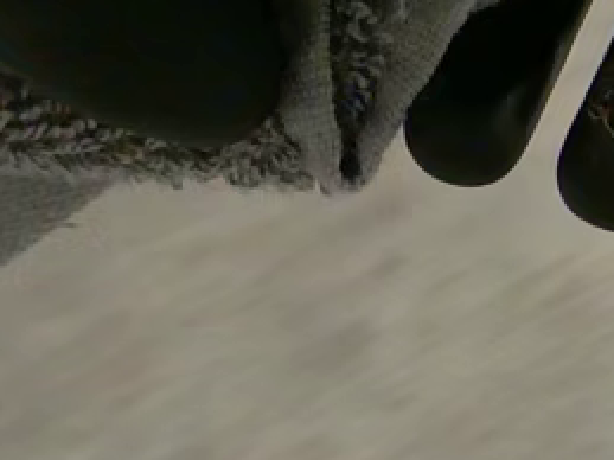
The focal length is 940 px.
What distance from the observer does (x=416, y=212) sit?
0.568 metres

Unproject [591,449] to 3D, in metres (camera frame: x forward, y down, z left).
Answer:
(0.535, 0.126, -0.164)

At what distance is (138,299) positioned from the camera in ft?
1.815

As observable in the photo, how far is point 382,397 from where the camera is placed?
0.541 m

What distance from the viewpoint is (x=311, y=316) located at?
552 millimetres

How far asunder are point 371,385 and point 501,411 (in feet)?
0.252

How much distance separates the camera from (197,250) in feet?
1.840

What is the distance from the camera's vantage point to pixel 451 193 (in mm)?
571

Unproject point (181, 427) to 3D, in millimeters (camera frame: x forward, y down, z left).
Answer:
(536, 112, 71)

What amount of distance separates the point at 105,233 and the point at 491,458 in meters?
0.261

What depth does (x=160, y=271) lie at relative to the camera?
0.558 m

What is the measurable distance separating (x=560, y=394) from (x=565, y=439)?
0.084 feet

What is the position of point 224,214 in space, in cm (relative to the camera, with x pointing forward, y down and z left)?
(56.6, -1.0, 5.0)

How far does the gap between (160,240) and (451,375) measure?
19.0 centimetres

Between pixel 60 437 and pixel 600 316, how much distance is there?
0.322 metres

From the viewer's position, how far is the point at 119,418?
0.537m

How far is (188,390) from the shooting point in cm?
54.2
